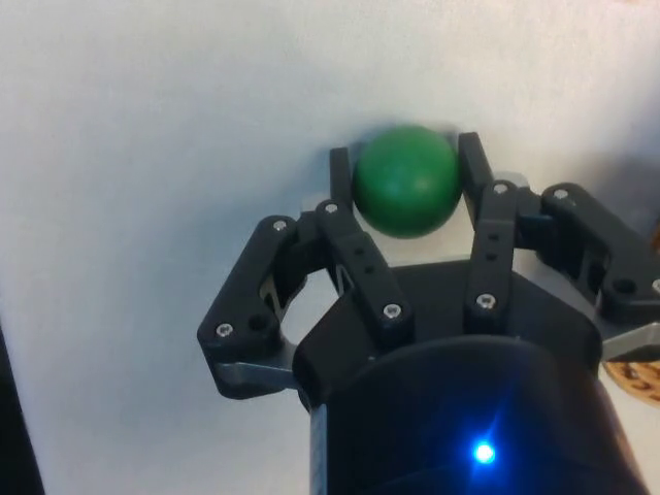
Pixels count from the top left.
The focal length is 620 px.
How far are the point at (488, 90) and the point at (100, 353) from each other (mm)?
around 229 mm

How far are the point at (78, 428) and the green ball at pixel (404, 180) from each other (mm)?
around 247 mm

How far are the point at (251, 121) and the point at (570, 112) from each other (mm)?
around 128 mm

